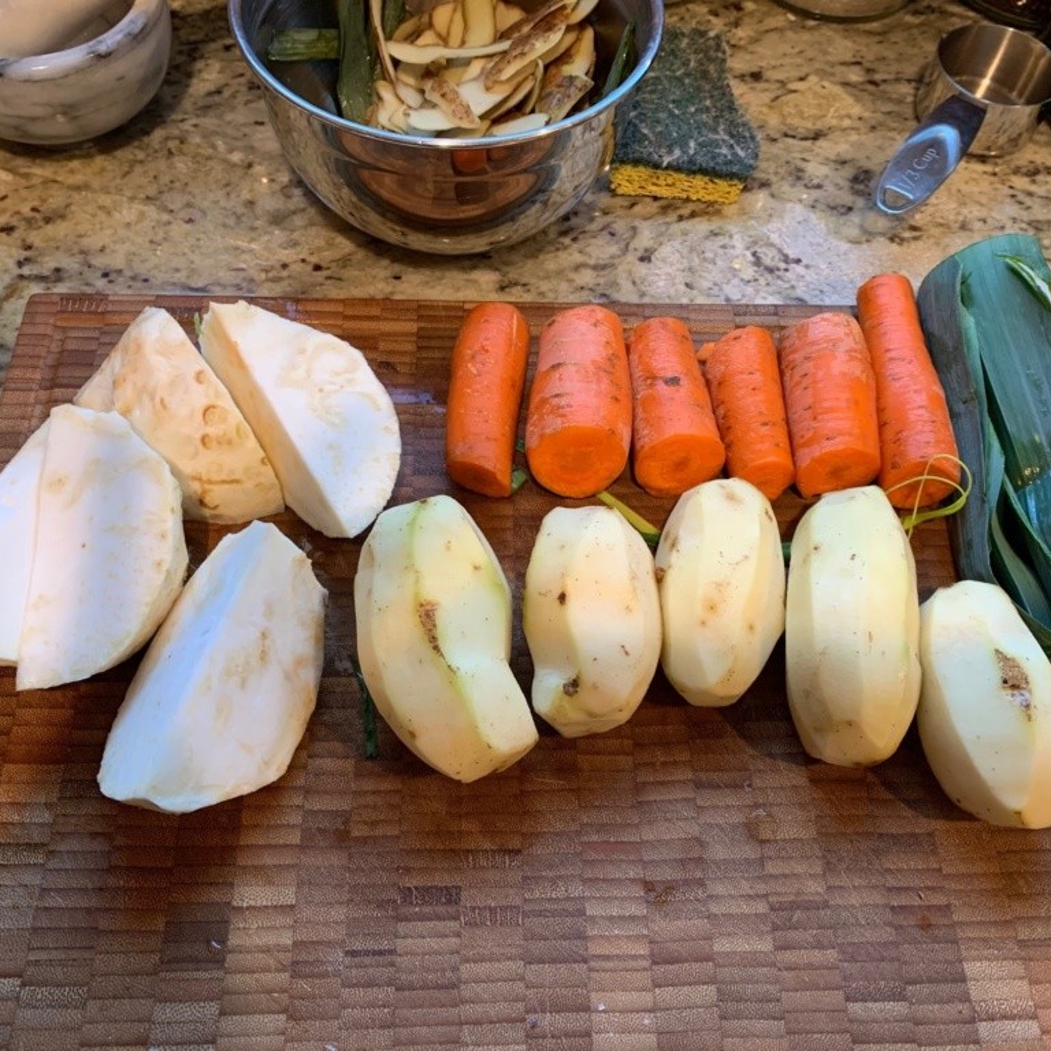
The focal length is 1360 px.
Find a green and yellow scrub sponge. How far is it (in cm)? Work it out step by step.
Location: (686, 126)
Edges: (676, 196), (697, 30)
Apparent size = √((697 - 676)² + (196 - 30)²) = 167 px
True size ≈ 7.5 cm
Distance = focal length × true size / apparent size = 1360 × 7.5 / 167 = 61.1 cm
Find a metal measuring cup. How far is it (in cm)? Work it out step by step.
Location: (969, 108)
Edges: (879, 208), (1035, 39)
Apparent size = √((1035 - 879)² + (208 - 39)²) = 230 px
True size ≈ 10.8 cm
Distance = focal length × true size / apparent size = 1360 × 10.8 / 230 = 63.9 cm
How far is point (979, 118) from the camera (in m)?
0.627
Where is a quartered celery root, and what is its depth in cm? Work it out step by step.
Location: (222, 682)
Edges: (153, 808), (294, 546)
Apparent size = √((294 - 153)² + (808 - 546)²) = 298 px
True size ≈ 9.3 cm
Distance = focal length × true size / apparent size = 1360 × 9.3 / 298 = 42.4 cm
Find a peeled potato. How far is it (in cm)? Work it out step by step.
Location: (995, 712)
Edges: (950, 586), (1037, 827)
Apparent size = √((1037 - 950)² + (827 - 586)²) = 256 px
True size ≈ 8.1 cm
Distance = focal length × true size / apparent size = 1360 × 8.1 / 256 = 43.0 cm
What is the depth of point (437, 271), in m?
0.587
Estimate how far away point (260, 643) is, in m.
0.433
